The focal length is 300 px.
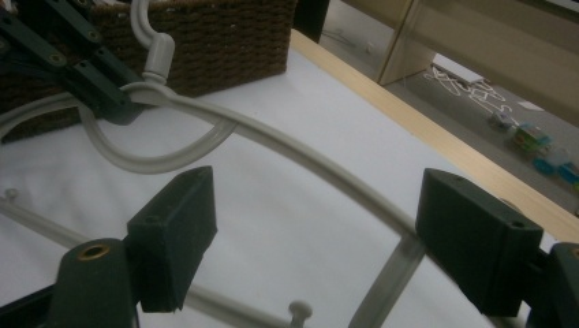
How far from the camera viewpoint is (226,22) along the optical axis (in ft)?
1.19

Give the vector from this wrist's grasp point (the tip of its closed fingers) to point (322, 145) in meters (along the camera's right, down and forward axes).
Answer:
(0.034, -0.029, 0.260)

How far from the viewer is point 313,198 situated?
0.31m

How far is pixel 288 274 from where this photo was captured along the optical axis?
25.1 centimetres

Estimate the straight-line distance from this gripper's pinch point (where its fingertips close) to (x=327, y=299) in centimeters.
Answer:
16.7

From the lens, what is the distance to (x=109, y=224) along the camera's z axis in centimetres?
25.7

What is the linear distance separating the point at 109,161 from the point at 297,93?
263 millimetres

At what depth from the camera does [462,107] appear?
1840mm

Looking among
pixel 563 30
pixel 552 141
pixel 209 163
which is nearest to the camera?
pixel 209 163

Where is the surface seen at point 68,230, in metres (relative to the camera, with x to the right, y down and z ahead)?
(-0.185, 0.056, 0.247)

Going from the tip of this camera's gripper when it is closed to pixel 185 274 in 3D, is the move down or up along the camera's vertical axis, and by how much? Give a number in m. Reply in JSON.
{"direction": "down", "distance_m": 0.021}

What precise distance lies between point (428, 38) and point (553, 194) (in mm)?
974

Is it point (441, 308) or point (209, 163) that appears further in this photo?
point (209, 163)

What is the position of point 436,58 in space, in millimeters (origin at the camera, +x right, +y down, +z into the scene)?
(1082, -776, 2167)

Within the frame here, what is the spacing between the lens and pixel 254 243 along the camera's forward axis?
0.874 feet

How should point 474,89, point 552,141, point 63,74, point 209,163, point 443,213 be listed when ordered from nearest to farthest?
point 443,213
point 63,74
point 209,163
point 552,141
point 474,89

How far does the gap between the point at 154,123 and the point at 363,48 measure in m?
2.16

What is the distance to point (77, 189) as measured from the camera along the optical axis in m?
0.28

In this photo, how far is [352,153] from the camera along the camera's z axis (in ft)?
1.21

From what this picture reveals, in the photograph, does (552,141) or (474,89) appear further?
(474,89)

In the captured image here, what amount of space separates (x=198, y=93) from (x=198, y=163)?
0.13 m

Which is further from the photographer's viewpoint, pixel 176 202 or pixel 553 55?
pixel 553 55

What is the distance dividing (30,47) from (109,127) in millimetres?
200

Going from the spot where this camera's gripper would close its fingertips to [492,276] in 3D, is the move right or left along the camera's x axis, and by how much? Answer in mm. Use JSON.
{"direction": "right", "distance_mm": 39}

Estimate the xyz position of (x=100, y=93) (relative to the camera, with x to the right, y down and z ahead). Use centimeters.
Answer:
(-10.8, -4.0, 16.9)

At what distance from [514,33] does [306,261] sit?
4.964 feet

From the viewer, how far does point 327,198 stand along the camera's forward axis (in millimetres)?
315
